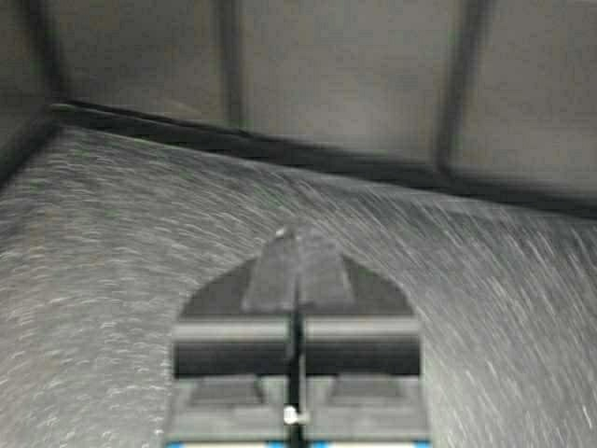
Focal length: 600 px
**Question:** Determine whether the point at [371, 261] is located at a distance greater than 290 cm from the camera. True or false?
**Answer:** False.

